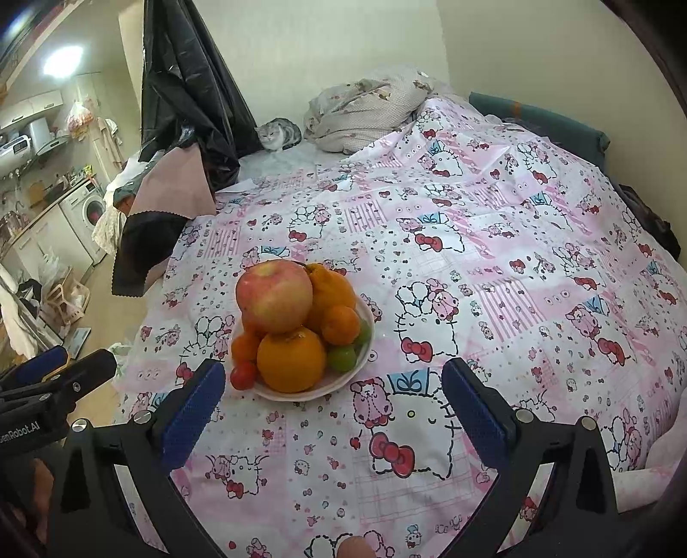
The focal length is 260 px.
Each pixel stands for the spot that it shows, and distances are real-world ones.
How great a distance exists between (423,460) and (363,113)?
3.162 ft

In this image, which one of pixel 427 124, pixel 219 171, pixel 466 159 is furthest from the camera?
pixel 219 171

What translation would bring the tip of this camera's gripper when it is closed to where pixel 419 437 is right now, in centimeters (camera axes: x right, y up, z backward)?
(8.9, -12.0, -10.2)

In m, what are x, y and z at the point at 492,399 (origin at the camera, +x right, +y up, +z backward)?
(0.055, -0.039, -0.073)

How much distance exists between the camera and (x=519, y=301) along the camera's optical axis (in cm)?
31.0

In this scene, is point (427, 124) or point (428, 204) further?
point (427, 124)

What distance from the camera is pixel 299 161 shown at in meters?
1.02

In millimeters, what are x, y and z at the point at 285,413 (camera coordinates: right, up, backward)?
(-55, -149, -281)

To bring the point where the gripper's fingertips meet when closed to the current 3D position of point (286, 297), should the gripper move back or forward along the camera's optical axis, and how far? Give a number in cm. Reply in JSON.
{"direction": "forward", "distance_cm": 12.3}

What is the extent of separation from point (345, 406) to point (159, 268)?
0.52 metres

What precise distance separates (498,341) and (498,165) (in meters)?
0.52

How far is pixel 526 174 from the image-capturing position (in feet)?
1.62

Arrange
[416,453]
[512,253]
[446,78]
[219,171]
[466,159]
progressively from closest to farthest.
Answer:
[416,453]
[512,253]
[466,159]
[219,171]
[446,78]

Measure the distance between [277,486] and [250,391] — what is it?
0.13 m

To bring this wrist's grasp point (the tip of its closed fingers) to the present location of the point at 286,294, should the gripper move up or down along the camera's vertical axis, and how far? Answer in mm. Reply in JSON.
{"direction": "up", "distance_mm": 28}

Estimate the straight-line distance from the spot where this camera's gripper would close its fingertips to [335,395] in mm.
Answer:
186

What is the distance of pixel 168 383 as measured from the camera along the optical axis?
0.32 metres

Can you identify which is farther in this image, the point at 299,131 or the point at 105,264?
the point at 105,264

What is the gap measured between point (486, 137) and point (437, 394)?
2.322ft

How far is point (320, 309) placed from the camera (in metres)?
0.32

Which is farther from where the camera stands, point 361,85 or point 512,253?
point 361,85

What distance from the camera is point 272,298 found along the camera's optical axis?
0.25 meters

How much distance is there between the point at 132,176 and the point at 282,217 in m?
0.70

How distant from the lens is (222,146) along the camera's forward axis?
724mm

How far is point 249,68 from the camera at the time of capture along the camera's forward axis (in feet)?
3.75

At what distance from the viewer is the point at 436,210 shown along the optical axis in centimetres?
52.0

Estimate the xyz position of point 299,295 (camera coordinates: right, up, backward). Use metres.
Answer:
(-0.033, -0.009, -0.262)
